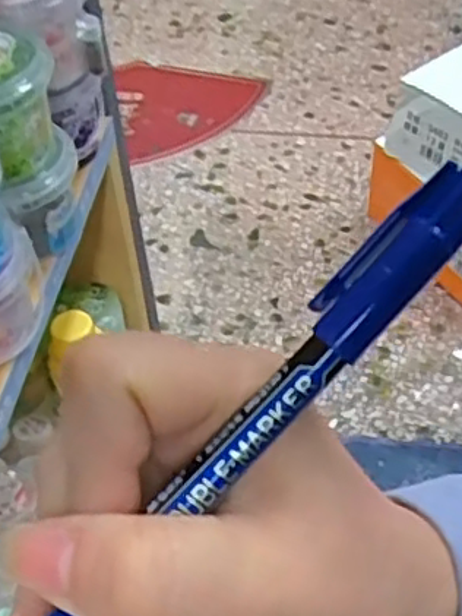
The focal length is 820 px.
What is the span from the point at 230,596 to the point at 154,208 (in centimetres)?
115.0

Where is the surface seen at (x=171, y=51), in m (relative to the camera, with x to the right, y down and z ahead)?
(-0.105, -0.452, 1.558)

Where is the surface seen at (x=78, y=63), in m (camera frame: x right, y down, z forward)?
(-0.110, -0.173, 0.627)

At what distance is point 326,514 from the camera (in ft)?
0.566

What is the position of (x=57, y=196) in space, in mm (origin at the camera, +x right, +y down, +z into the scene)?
(-123, -77, 607)

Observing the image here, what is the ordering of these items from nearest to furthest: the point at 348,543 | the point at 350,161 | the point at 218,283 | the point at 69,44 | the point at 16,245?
the point at 348,543, the point at 16,245, the point at 69,44, the point at 218,283, the point at 350,161

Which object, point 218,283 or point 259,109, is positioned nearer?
point 218,283

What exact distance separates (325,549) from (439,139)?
0.957m

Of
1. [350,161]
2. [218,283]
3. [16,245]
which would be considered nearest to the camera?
[16,245]

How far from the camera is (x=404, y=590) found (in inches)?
7.31

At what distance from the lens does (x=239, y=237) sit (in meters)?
1.232

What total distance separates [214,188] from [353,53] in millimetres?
420

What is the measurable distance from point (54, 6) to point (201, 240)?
2.127 feet

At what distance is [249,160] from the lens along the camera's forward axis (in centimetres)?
134.7

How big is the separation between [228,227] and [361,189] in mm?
217

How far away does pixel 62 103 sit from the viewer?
0.636m

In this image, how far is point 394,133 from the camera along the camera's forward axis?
1099 mm

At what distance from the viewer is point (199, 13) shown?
5.335 ft

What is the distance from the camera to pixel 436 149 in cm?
107.8

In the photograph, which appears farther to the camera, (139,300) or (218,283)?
(218,283)

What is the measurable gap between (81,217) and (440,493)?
48.3cm

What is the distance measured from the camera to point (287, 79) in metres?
1.479
